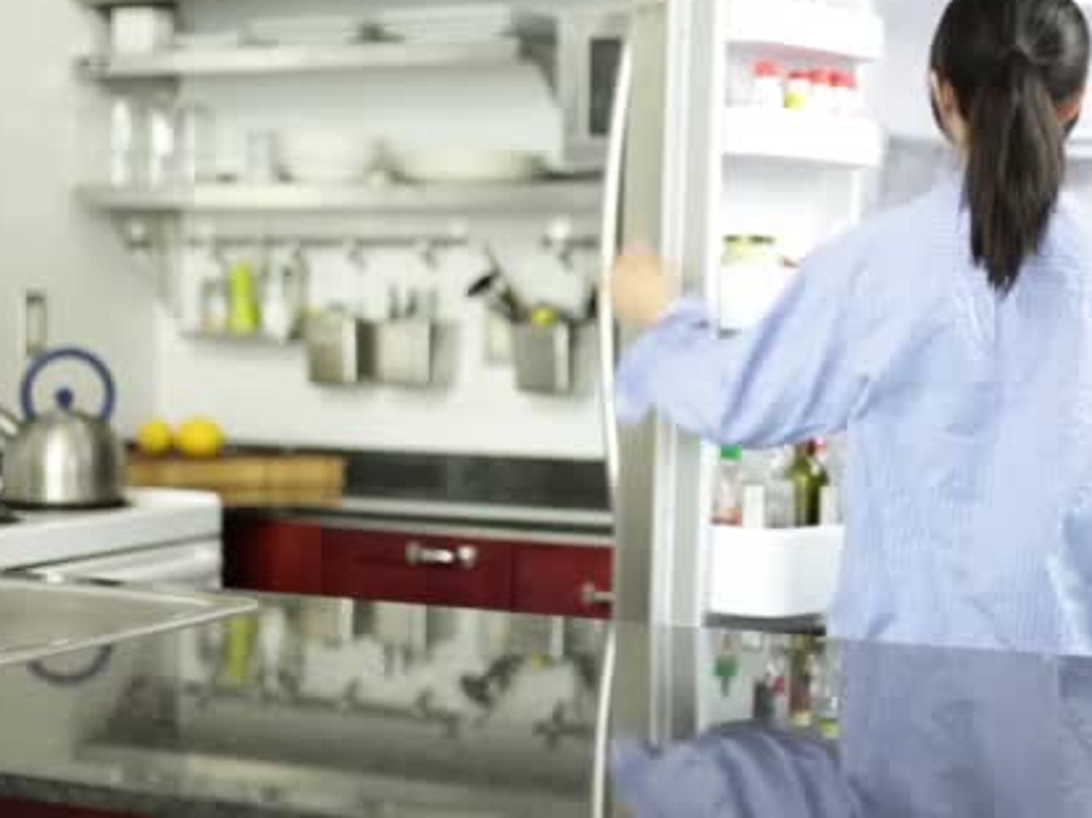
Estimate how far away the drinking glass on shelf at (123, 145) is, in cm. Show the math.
Opposite edges: (124, 95), (122, 185)
True size ≈ 20.6 cm
Size in the image = √((124 − 122)² + (185 − 95)²) = 90 px
Focal length ≈ 2090 px
Depth = focal length × true size ÷ size in the image = 2090 × 20.6 ÷ 90 = 478.4 cm
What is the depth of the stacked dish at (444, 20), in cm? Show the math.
Opposite edges: (373, 22), (516, 16)
True size ≈ 29.5 cm
Size in the image = √((516 − 373)² + (22 − 16)²) = 143 px
Depth = focal length × true size ÷ size in the image = 2090 × 29.5 ÷ 143 = 431.2 cm
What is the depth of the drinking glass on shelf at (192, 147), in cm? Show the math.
Opposite edges: (196, 102), (194, 183)
True size ≈ 18.6 cm
Size in the image = √((196 − 194)² + (183 − 102)²) = 81 px
Depth = focal length × true size ÷ size in the image = 2090 × 18.6 ÷ 81 = 479.9 cm
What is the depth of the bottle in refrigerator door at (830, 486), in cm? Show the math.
Opposite edges: (830, 436), (830, 525)
True size ≈ 13.7 cm
Size in the image = 525 − 436 = 89 px
Depth = focal length × true size ÷ size in the image = 2090 × 13.7 ÷ 89 = 321.7 cm
